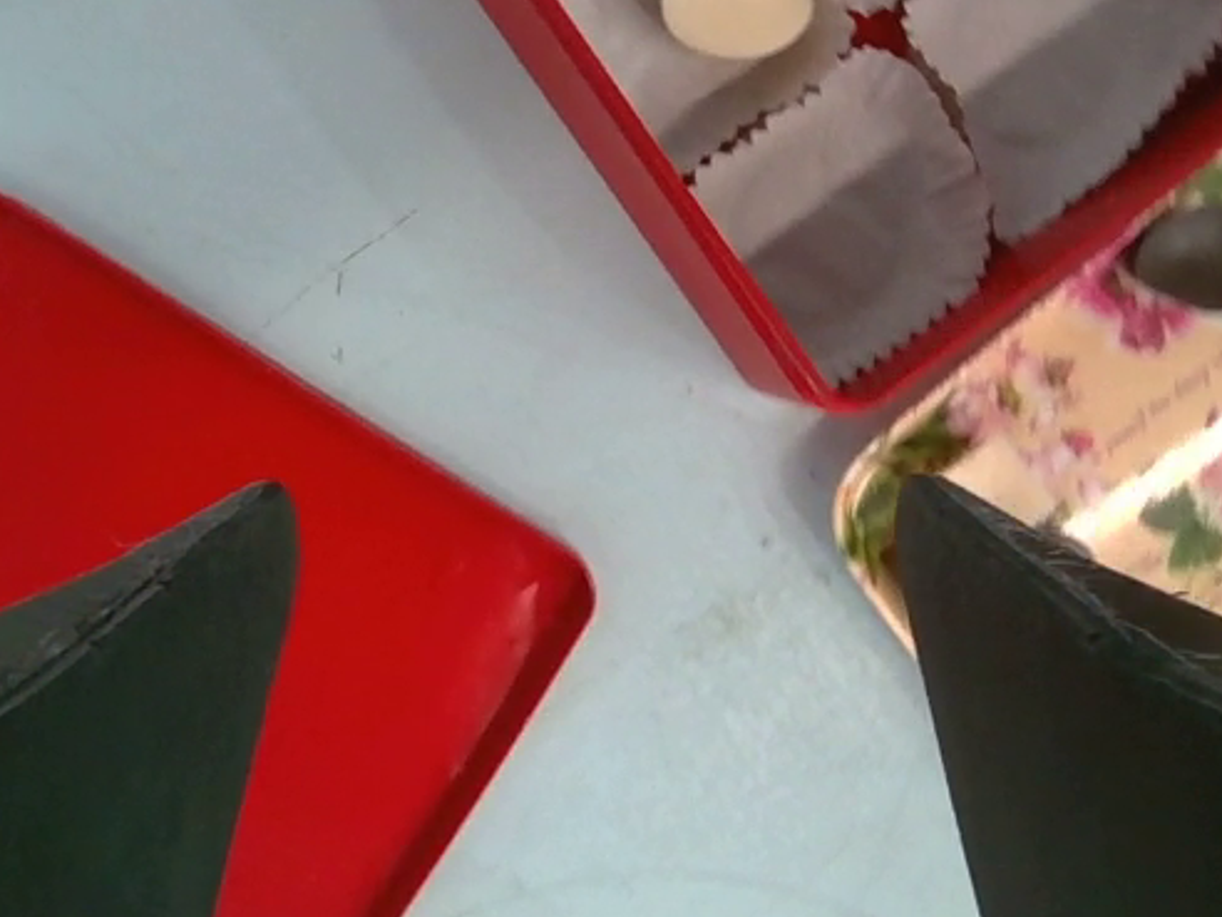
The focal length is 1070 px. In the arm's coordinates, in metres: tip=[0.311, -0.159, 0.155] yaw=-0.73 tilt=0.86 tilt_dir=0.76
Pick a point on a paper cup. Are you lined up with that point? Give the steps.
Paper cup: at (1069, 21)
Where the gripper would land if lowered vertically: (543, 420)
Error right in the image ≈ 0.150 m
Error up in the image ≈ 0.113 m
Image right, in the arm's axes = (cos(yaw), sin(yaw)) = (cos(-0.73), sin(-0.73)) = (0.745, -0.667)
Image up, in the arm's axes = (-sin(yaw), cos(yaw)) = (0.667, 0.745)
Move = error right × image right + error up × image up = 0.150 × (0.745, -0.667) + 0.113 × (0.667, 0.745) = (0.187, -0.016) m
Goal = tip + move = (0.311, -0.159) + (0.187, -0.016) = (0.498, -0.175) m
Distance to move = √(0.187² + (-0.016)²) = 0.188 m
Lined up (within 0.02 m)? 0.188 ≥ 0.02, so no
